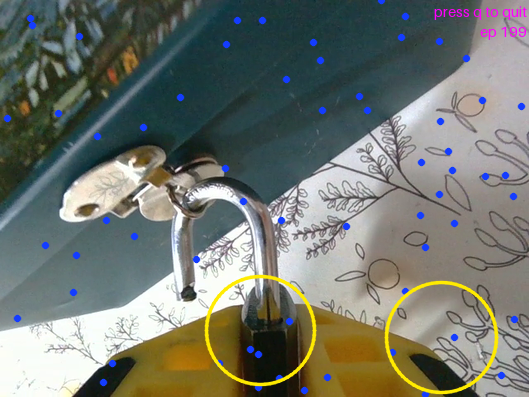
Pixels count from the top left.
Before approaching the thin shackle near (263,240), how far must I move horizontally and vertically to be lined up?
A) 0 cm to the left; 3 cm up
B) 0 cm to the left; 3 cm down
A) 0 cm to the left; 3 cm up
